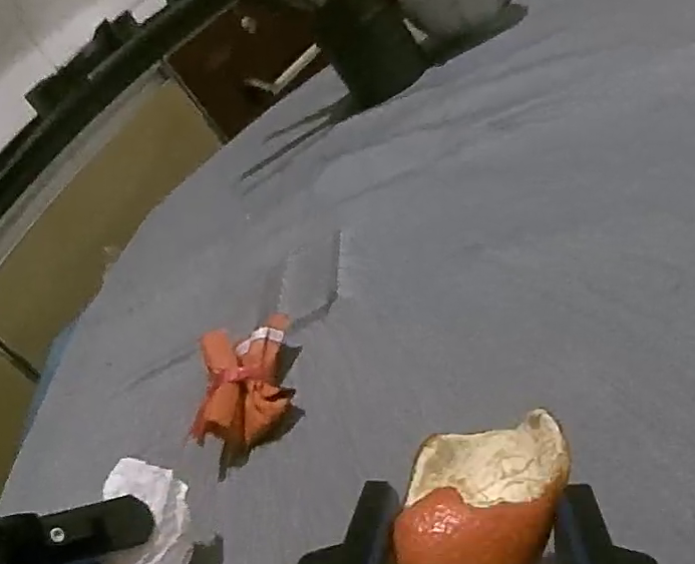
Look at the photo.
### Which of the spot at pixel (666, 501) and the spot at pixel (330, 217) is at the greater distance from the camera? Use a full sentence.
In terms of distance to the camera, between the spot at pixel (666, 501) and the spot at pixel (330, 217) the larger belongs to the spot at pixel (330, 217).

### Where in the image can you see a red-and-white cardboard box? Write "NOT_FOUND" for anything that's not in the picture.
NOT_FOUND

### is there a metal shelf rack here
No

### camera to the orange peel distance pls
Report lengths in meters. Use a full sentence. Write "NOT_FOUND" for anything that's not in the picture.
Relative to the camera, the orange peel sits at a depth of 0.101 meters.

### For the spot at pixel (336, 36) and the spot at pixel (110, 481), whose distance to the camera is larger? Use a full sentence.
As for the spot at pixel (336, 36) and the spot at pixel (110, 481), the farther away is the spot at pixel (336, 36).

